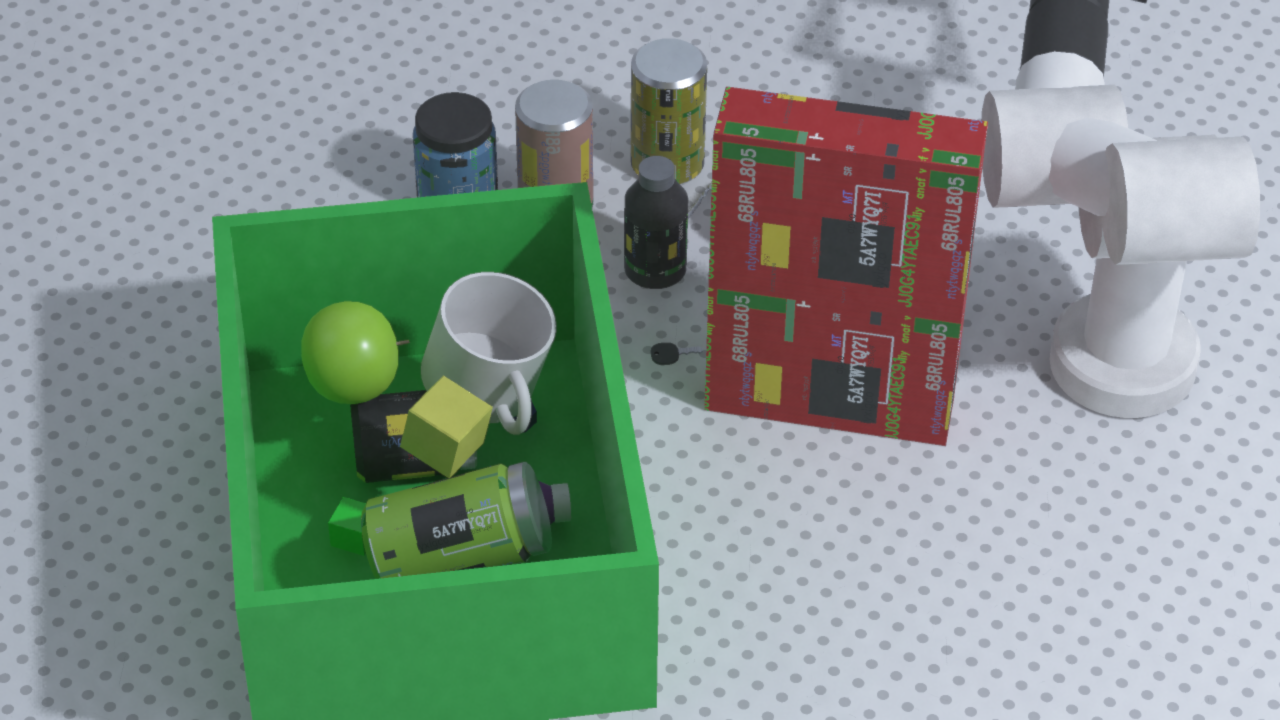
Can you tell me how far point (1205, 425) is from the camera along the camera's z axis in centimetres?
242.4

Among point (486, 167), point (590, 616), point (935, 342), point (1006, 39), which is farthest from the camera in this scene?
point (1006, 39)

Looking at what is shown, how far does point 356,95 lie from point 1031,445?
0.717 meters

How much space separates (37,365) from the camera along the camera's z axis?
2.463 meters

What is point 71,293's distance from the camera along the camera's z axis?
2.521 m

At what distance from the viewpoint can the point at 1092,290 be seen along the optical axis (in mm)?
2404

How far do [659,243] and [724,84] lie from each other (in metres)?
0.277

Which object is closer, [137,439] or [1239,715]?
[1239,715]

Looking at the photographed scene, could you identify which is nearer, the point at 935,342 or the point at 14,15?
the point at 935,342

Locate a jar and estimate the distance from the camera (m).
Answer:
[454,146], 2.515 m

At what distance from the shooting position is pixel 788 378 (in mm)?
2384

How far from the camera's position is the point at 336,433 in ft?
7.902

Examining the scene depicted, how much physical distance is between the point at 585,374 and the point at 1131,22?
27.77 inches

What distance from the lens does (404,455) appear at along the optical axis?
2.330 meters

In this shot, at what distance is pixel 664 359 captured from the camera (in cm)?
246.7

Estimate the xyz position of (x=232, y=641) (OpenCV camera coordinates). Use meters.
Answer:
(-0.312, 0.216, 2.265)

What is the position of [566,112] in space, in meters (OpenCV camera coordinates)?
(-0.062, -0.210, 2.501)

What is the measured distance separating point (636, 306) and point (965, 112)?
389 millimetres
